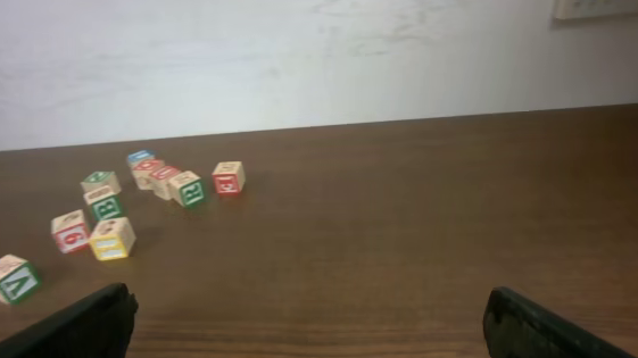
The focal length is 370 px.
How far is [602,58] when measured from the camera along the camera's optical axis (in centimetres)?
56.5

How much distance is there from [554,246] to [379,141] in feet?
0.898

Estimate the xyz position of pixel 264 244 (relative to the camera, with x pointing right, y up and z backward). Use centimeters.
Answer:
(-5.6, -6.7, -37.6)

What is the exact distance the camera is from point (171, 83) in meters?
0.586

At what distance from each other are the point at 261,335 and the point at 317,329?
44 millimetres

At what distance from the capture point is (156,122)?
2.040 ft

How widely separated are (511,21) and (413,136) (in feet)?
0.710

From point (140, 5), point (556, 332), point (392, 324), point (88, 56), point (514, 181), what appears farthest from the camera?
point (88, 56)

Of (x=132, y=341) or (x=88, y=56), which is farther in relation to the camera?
(x=88, y=56)

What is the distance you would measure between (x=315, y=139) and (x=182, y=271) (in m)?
0.304

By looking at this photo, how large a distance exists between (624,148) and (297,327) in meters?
0.481

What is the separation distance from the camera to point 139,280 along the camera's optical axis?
345 millimetres

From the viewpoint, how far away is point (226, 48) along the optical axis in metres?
0.558

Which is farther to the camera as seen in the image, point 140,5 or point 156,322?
point 140,5

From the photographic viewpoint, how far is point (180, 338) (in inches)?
11.34

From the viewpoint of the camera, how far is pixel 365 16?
0.532 meters

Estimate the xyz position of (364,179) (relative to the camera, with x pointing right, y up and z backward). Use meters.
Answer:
(0.057, 0.000, -0.470)

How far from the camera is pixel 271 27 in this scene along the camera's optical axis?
21.31 inches

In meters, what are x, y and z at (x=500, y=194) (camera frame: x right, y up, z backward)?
(0.204, -0.018, -0.419)

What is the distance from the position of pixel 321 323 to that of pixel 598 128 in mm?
504

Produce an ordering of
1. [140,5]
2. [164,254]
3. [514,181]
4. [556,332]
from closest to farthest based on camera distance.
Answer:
[556,332] < [164,254] < [514,181] < [140,5]

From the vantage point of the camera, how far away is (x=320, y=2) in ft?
1.717

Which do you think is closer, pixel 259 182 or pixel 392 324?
pixel 392 324
